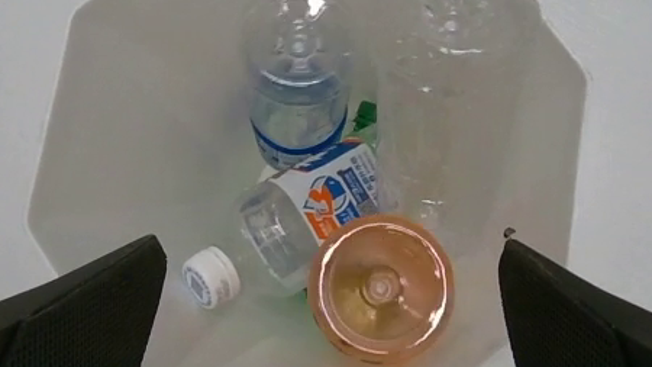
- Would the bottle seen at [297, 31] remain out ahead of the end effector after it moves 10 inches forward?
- No.
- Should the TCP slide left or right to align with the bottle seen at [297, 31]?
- Left.
